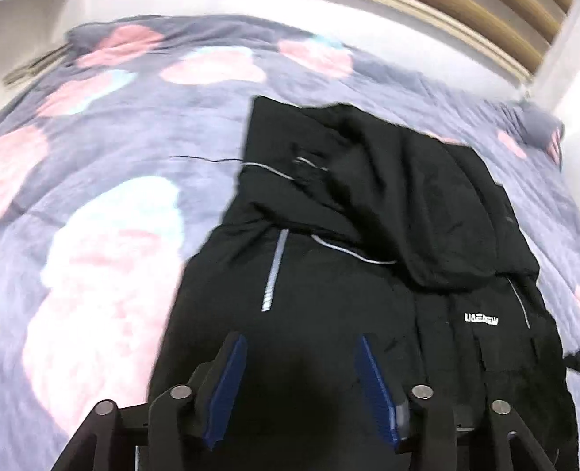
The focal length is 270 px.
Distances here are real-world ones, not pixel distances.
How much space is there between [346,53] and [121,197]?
2.457 feet

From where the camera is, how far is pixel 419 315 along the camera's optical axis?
0.248 metres

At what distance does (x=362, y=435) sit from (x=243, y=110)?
47.1cm

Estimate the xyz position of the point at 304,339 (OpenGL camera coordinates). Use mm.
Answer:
(12, -85, -212)

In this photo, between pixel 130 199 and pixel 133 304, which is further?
pixel 130 199

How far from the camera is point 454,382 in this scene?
20.6 cm

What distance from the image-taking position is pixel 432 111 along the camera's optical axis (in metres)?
0.627

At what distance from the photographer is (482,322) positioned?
253 millimetres

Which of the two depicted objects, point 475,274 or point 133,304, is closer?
point 133,304

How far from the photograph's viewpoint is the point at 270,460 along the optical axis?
14.8 centimetres

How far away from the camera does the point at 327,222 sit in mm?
285

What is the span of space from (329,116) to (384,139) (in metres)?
0.114

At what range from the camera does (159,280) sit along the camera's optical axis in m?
0.235

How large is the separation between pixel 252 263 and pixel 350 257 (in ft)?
0.329

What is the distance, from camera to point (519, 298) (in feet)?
0.949

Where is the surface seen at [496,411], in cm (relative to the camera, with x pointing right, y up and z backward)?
(6.6, -5.4, -5.5)

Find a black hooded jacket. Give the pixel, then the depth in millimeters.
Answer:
(354, 301), 244 millimeters

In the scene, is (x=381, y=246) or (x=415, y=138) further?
(x=415, y=138)

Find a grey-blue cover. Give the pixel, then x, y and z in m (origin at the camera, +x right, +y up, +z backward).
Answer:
(88,230), at (-0.226, 0.013, -0.247)
